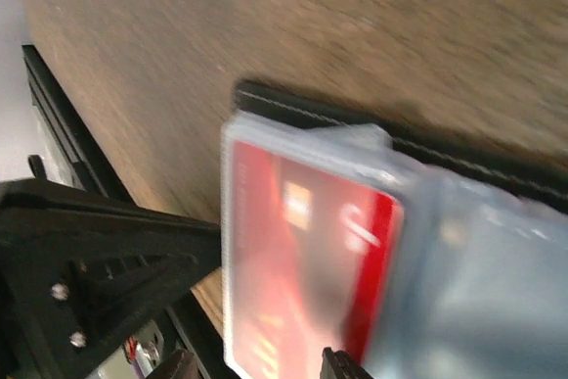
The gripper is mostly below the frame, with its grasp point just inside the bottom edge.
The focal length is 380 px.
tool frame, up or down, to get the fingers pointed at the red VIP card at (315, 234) up
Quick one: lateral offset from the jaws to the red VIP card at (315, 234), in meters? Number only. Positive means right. 0.013
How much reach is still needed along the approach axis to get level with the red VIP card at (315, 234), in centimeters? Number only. 1.2
